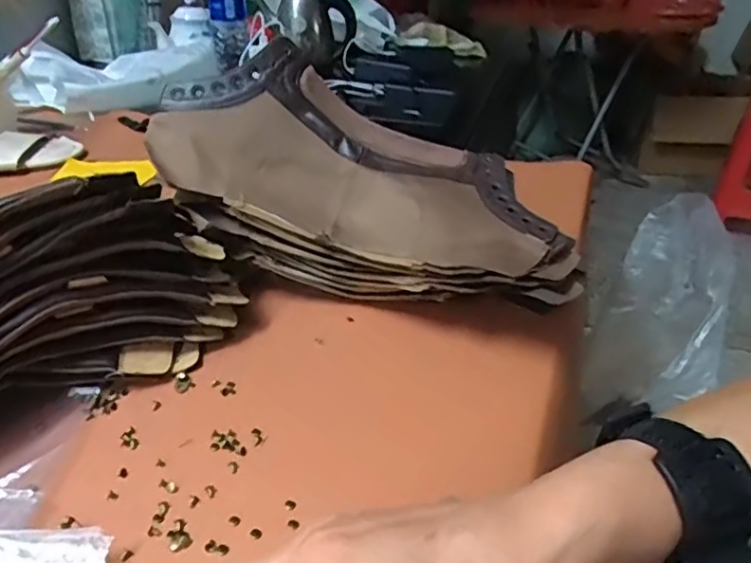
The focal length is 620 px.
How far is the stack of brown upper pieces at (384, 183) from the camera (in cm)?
48.9
